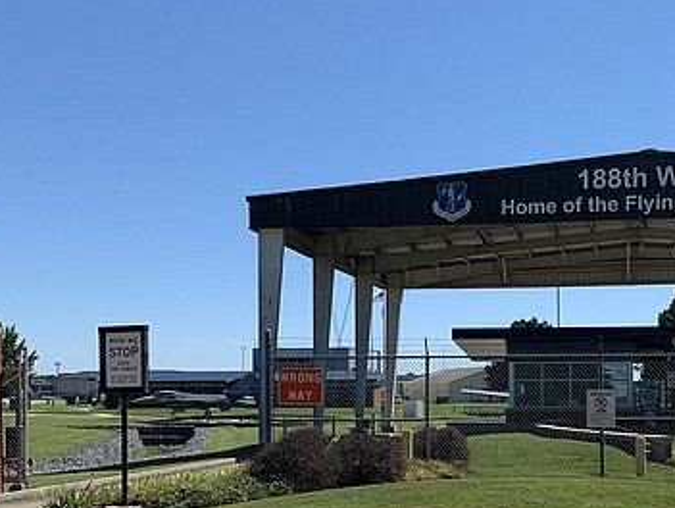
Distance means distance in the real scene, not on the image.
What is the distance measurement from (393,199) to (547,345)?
57.4 feet

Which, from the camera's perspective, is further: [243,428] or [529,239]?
[243,428]

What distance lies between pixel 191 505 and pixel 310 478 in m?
2.32

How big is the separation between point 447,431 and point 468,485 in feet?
19.8

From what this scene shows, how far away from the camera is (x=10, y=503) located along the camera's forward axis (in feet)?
63.8

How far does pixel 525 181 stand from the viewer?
29.3 m

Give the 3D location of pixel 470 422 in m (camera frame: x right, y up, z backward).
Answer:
(2.37, -3.01, -21.28)

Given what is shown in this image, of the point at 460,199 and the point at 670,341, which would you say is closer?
the point at 460,199

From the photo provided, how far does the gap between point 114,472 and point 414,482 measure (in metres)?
10.1

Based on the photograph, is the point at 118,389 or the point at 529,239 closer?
the point at 118,389

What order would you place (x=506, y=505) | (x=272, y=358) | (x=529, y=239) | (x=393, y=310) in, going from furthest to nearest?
(x=393, y=310) > (x=529, y=239) > (x=272, y=358) > (x=506, y=505)

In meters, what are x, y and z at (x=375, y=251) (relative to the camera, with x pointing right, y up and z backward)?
(1.20, 0.07, -37.06)

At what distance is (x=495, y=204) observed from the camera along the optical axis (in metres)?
29.5

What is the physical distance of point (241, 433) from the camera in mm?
42753

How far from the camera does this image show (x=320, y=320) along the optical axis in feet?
112

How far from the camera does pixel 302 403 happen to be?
22588 mm

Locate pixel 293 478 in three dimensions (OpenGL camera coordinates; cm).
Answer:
(-64, -322, -1720)

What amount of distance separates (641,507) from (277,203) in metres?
18.4

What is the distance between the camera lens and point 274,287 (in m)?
29.6

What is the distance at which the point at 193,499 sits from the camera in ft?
50.6

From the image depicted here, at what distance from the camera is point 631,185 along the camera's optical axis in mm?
28819

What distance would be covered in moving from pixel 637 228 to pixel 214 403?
47.6m

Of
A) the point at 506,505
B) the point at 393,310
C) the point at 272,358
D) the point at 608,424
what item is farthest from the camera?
the point at 393,310
